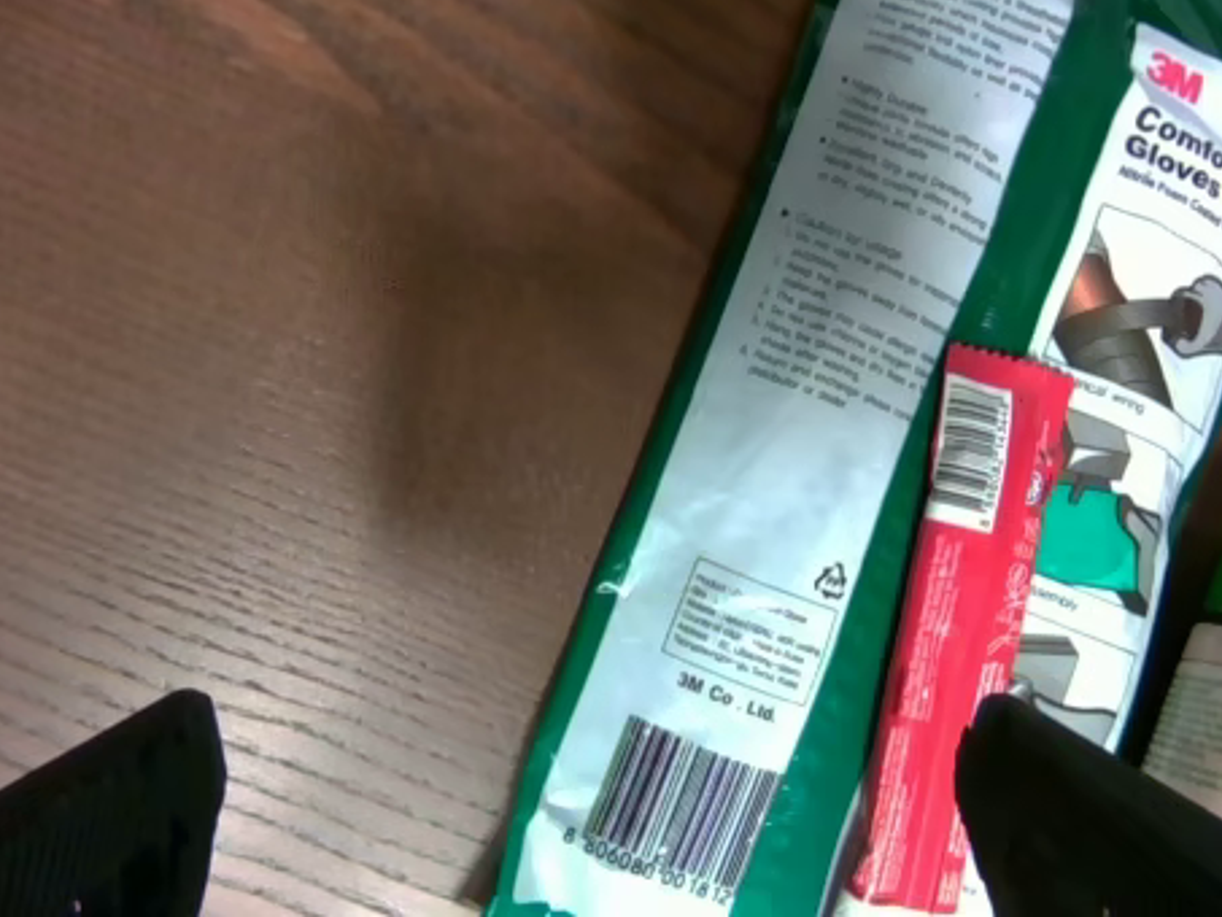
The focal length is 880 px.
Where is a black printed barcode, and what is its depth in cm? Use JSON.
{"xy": [681, 805], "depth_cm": 19.2}
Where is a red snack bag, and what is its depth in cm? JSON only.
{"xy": [1004, 395], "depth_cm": 19.6}
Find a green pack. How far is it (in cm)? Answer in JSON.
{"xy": [1058, 117], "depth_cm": 20.0}
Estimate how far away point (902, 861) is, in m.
0.19
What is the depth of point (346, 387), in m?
0.19
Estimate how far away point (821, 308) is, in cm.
19.3
